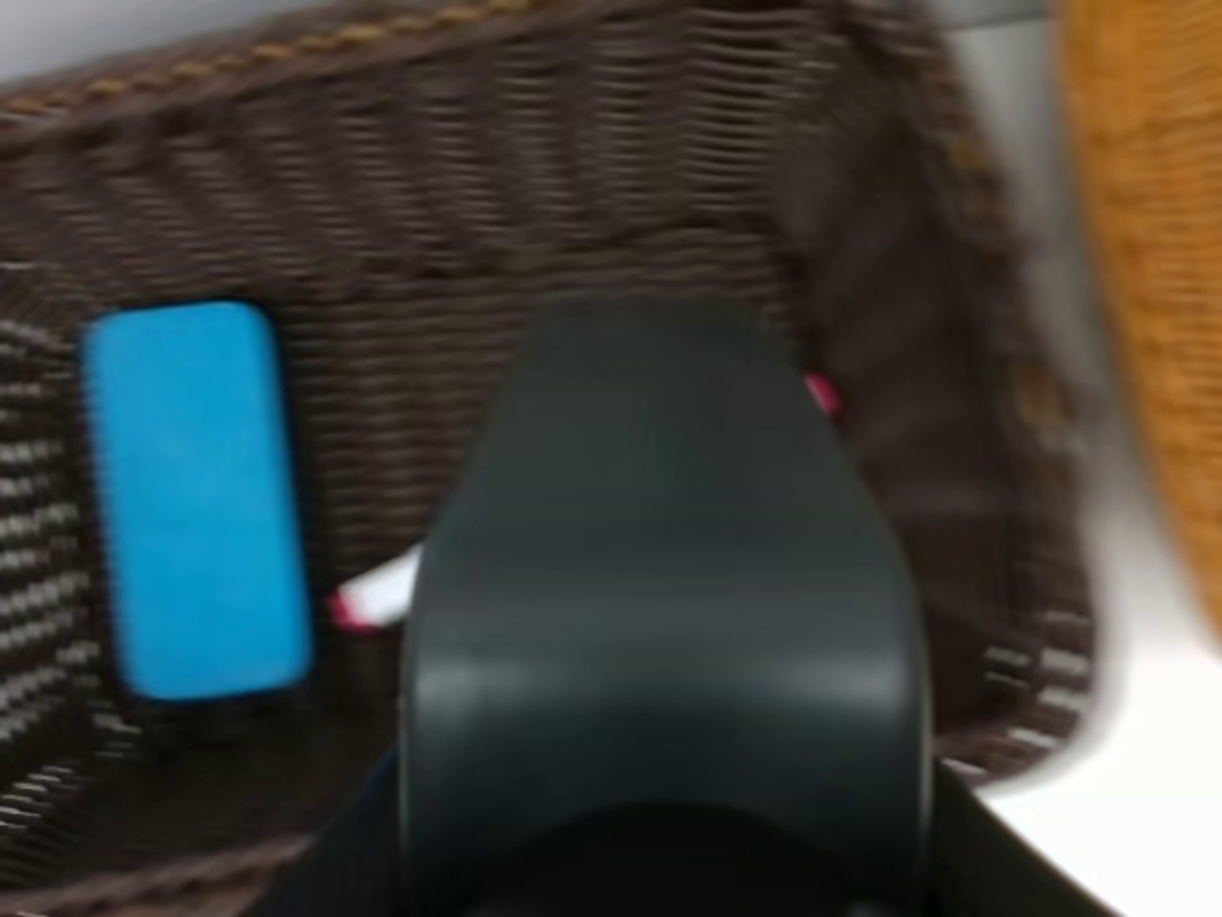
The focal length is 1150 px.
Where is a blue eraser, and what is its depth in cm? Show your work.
Pixel: (193, 497)
Edge pixels: (173, 306), (221, 696)
Size in pixels = sqrt((221 - 173)**2 + (696 - 306)**2) = 393 px
Actual size ~ 11.3 cm
Distance = focal length * actual size / size in pixels = 1150 * 11.3 / 393 = 33.1 cm
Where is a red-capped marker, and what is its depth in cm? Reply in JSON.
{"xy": [377, 591], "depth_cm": 32.9}
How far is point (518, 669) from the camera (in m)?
0.082
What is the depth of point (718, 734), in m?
0.082
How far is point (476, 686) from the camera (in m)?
0.081
